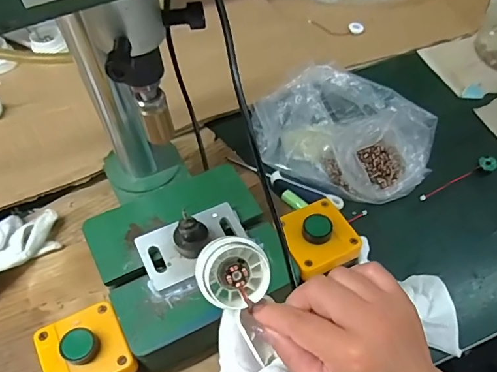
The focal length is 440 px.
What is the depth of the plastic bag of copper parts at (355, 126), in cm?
51.8
